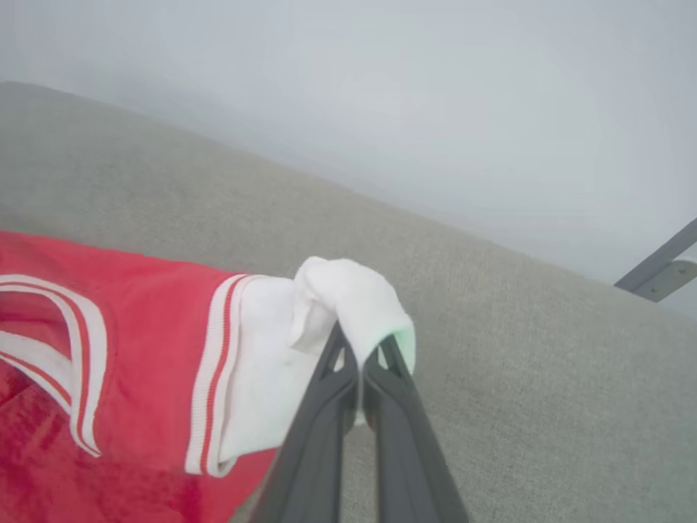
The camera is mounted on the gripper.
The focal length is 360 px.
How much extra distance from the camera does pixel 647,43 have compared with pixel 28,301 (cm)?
Just about 8.8 cm.
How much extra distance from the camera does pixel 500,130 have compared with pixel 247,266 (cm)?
Just about 9.3 cm.
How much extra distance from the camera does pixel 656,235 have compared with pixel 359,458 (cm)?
Just about 20.6 cm.
